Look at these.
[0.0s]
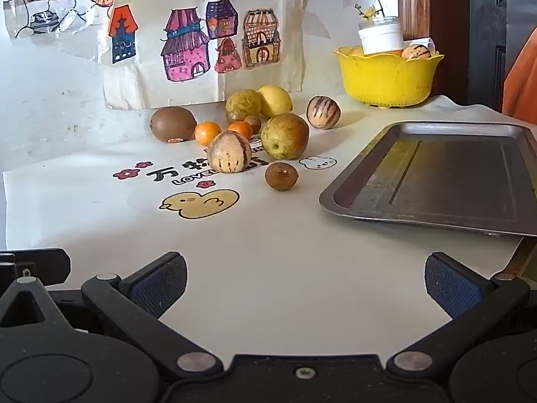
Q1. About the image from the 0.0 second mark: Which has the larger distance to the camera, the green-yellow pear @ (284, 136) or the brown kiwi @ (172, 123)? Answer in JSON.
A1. {"result": "brown kiwi"}

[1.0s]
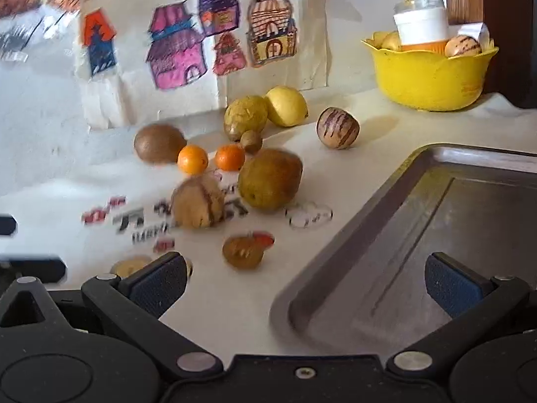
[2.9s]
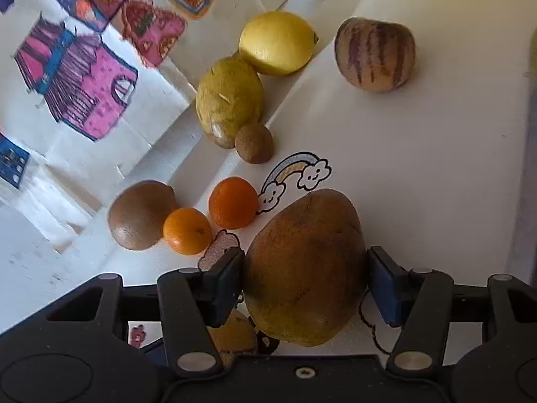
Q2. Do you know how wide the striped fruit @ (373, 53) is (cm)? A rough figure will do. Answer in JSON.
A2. {"result_cm": 5}

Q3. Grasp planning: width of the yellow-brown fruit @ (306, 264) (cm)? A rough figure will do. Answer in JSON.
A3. {"result_cm": 4}

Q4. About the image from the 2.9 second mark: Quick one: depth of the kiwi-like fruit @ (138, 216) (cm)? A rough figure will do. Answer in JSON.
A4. {"result_cm": 26}

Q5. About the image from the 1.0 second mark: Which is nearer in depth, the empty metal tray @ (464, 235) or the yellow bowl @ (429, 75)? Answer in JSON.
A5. {"result": "empty metal tray"}

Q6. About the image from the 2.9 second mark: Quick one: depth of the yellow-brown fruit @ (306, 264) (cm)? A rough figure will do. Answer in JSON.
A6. {"result_cm": 12}

